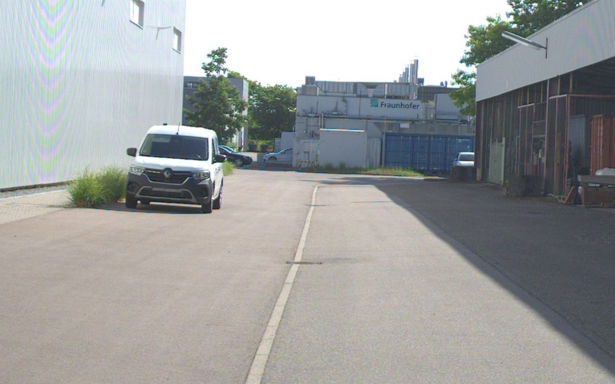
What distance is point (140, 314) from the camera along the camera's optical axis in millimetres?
14463

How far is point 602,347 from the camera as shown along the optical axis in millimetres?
12825

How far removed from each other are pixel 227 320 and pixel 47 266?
4995 mm

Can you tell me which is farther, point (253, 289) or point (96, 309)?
point (253, 289)

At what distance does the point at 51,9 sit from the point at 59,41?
4.64 ft

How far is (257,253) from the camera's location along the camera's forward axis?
78.3 ft

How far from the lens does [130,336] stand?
12.8 metres

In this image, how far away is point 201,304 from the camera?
15.7 meters

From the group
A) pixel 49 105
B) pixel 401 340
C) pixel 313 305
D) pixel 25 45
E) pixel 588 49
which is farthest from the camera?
pixel 588 49

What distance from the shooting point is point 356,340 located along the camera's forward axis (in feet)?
43.2

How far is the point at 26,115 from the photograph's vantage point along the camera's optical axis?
38.0 meters

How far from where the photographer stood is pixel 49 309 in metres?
14.3

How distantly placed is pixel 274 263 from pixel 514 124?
169ft

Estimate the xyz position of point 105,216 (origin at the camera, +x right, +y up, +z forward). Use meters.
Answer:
(-3.71, -0.46, 30.59)

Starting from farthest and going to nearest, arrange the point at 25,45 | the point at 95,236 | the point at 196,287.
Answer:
1. the point at 25,45
2. the point at 95,236
3. the point at 196,287

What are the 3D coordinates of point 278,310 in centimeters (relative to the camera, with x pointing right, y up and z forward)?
(-27, -110, 1558)

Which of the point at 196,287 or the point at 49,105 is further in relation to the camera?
the point at 49,105

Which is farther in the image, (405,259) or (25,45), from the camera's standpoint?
(25,45)

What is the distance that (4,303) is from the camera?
14613 millimetres

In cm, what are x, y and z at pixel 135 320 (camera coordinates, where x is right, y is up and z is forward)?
(-144, -107, 1396)

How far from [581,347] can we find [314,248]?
13.2 metres

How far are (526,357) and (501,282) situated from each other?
22.4 feet

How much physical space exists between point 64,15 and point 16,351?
3153cm
